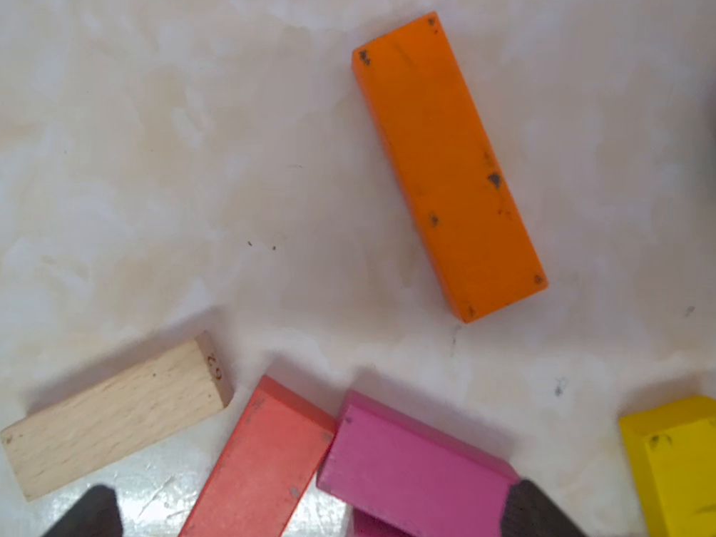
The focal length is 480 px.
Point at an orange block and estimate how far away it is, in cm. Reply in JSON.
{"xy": [453, 182], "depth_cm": 15.2}
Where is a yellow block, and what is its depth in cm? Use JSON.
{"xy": [686, 443], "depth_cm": 14.7}
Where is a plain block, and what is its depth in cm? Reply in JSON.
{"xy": [401, 471], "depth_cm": 15.4}
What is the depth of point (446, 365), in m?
0.17
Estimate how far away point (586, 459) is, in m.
0.16
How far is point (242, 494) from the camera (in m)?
0.16
